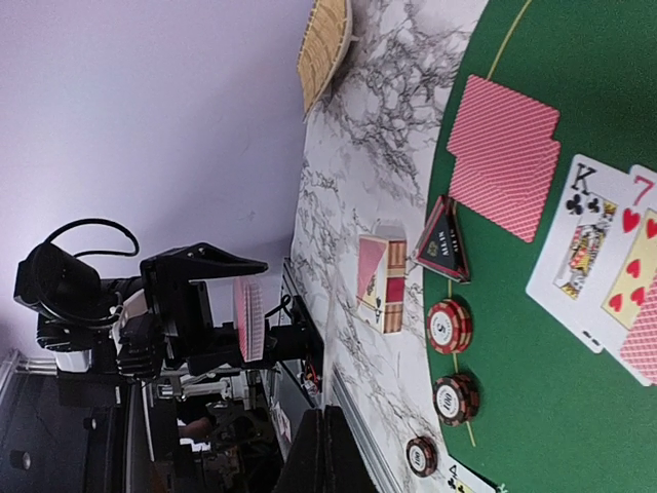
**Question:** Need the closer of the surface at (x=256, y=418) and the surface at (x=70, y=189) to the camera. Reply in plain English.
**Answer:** Comparing the surface at (x=256, y=418) and the surface at (x=70, y=189), the smaller distance from the camera belongs to the surface at (x=70, y=189).

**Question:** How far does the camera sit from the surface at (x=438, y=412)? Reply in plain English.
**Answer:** The surface at (x=438, y=412) is at a depth of 0.247 metres.

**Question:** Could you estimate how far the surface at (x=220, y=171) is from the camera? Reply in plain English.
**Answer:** The camera sees the surface at (x=220, y=171) at a depth of 0.647 metres.

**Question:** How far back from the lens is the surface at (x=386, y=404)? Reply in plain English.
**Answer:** The surface at (x=386, y=404) sits 0.355 metres from the camera.

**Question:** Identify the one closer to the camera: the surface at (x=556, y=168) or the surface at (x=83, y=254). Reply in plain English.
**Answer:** Weighing the surface at (x=556, y=168) against the surface at (x=83, y=254) for camera distance, the nearer is the surface at (x=556, y=168).

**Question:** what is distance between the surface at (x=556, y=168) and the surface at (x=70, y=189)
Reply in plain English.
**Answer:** distance from the surface at (x=556, y=168) to the surface at (x=70, y=189) is roughly 0.742 metres

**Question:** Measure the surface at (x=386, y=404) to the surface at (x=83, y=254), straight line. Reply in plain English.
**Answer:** The straight-line distance between the surface at (x=386, y=404) and the surface at (x=83, y=254) is 0.664 metres.

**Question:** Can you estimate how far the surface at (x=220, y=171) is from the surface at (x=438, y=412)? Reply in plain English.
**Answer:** The surface at (x=438, y=412) and the surface at (x=220, y=171) sit about 0.561 metres from each other.

